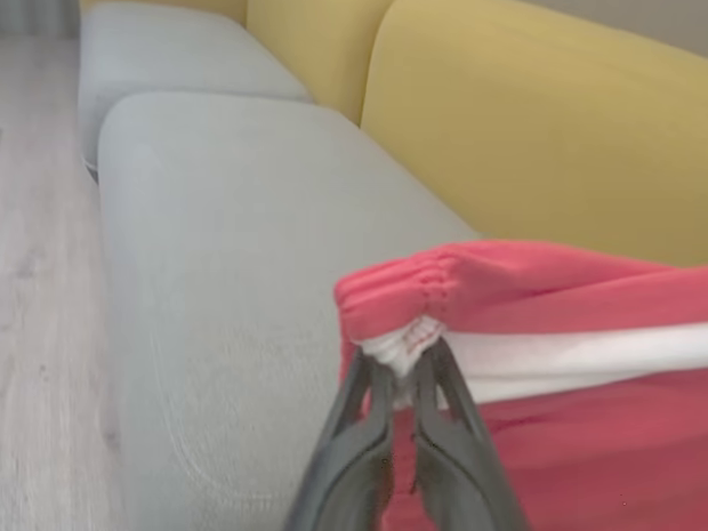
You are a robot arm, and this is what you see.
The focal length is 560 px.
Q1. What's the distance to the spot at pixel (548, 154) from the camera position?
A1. 86.4 cm

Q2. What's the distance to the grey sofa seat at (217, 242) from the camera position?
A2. 75.8 cm

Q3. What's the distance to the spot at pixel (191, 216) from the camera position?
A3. 81.6 cm

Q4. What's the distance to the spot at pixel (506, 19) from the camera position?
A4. 103.5 cm

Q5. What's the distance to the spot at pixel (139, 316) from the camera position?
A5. 66.3 cm

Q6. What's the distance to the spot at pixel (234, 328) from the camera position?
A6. 60.8 cm

